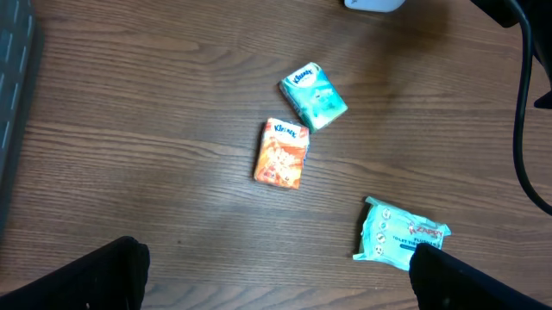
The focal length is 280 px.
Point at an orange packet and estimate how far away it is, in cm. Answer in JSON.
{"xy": [285, 143], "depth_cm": 31.9}
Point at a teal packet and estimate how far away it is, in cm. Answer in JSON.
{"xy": [395, 229], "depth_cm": 34.5}
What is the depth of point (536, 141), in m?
0.448
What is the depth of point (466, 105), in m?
0.425
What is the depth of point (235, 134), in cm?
33.8
